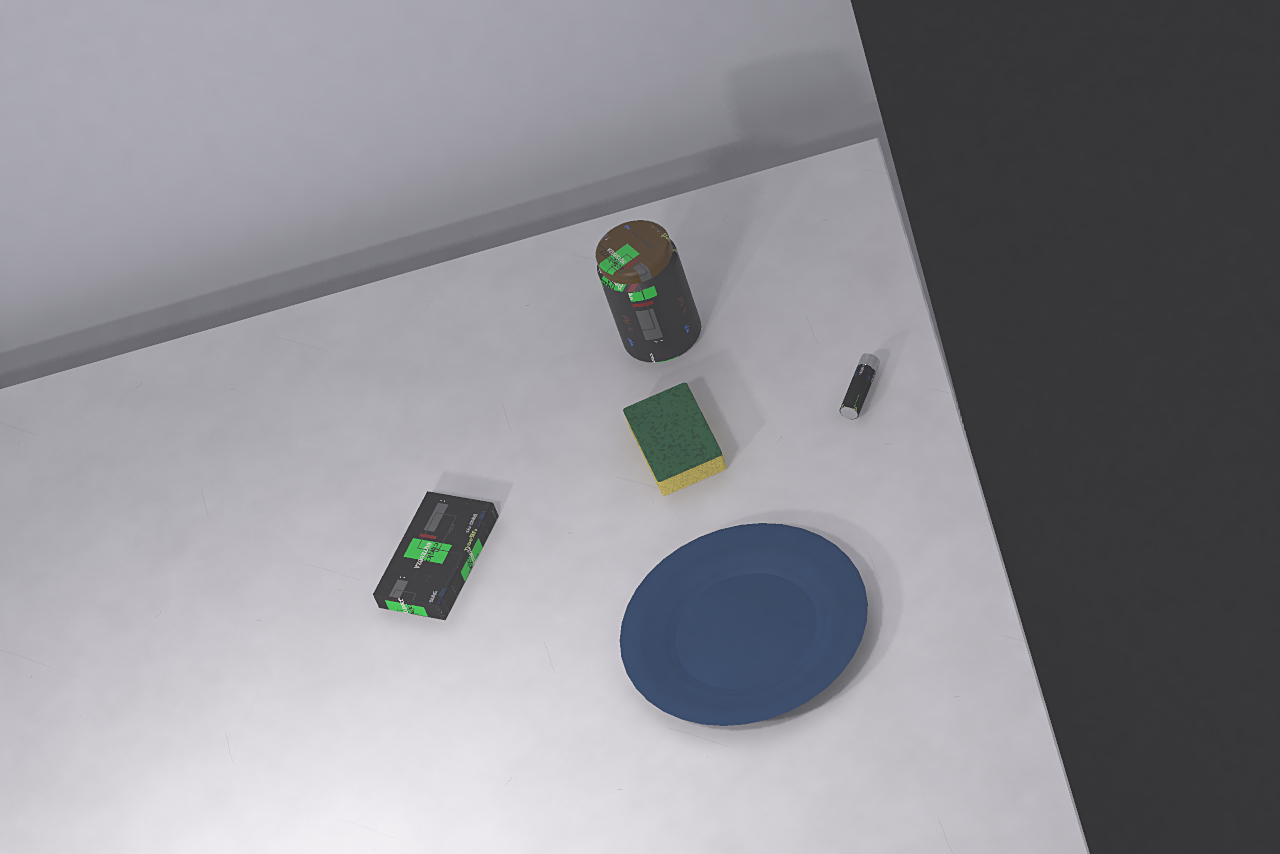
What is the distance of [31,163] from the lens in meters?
3.58

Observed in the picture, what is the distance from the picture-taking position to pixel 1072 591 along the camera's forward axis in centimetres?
413.1

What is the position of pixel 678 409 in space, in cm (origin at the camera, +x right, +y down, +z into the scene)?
(3.5, -1.6, 340.2)

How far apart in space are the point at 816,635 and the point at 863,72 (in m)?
0.69

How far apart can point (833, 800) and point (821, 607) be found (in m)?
0.20

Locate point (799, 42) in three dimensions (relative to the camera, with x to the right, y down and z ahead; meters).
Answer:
(0.155, -0.374, 3.615)

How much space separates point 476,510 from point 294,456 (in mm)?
225

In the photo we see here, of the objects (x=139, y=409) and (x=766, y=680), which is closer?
(x=766, y=680)

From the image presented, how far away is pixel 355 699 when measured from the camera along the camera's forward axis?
330.4cm

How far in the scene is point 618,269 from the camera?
339.8 cm

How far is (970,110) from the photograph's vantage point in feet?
15.30

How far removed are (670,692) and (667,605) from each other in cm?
9.9

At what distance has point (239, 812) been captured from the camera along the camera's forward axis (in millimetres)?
3251

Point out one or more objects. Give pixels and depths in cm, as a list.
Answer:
- battery (859, 386): 338.0 cm
- plate (743, 624): 324.9 cm

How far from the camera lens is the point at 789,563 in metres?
3.27

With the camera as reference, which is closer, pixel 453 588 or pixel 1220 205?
pixel 453 588

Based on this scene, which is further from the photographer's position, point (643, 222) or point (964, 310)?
point (964, 310)

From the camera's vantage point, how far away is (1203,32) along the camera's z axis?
183.27 inches
